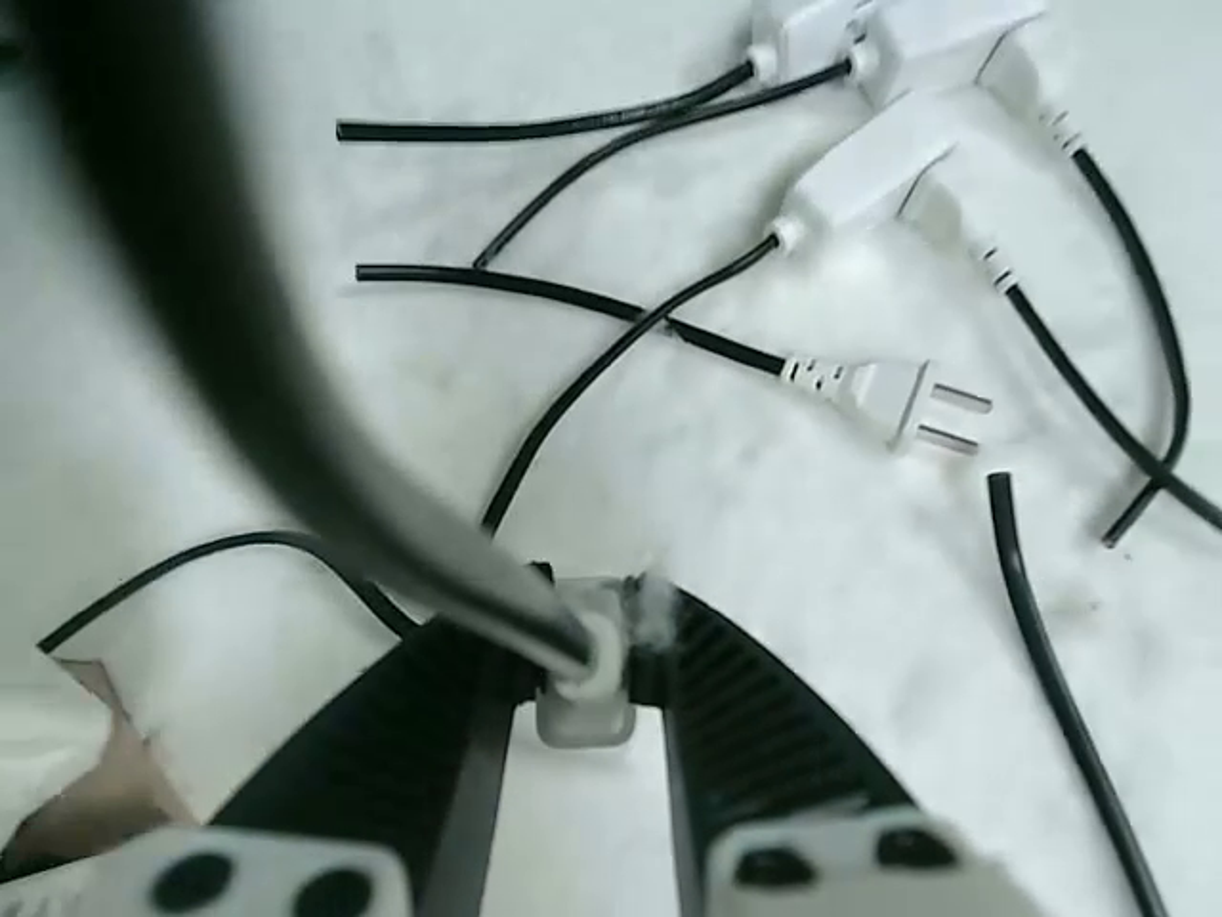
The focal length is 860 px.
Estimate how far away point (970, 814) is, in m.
0.19
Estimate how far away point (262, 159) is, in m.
0.27
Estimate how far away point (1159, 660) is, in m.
0.20
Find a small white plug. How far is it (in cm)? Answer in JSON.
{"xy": [888, 396], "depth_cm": 22.7}
